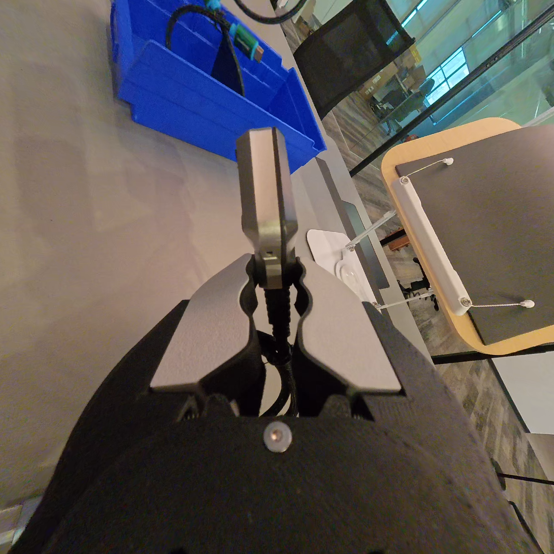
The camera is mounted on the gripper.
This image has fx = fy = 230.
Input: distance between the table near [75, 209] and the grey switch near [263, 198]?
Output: 9.2 inches
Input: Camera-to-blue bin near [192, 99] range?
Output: 10.6 inches
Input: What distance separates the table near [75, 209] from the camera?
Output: 8.5 inches
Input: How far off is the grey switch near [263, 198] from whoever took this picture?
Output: 3.0 inches
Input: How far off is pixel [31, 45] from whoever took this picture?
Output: 9.8 inches
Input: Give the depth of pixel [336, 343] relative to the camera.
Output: 3.0 inches
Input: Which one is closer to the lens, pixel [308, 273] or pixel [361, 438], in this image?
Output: pixel [361, 438]
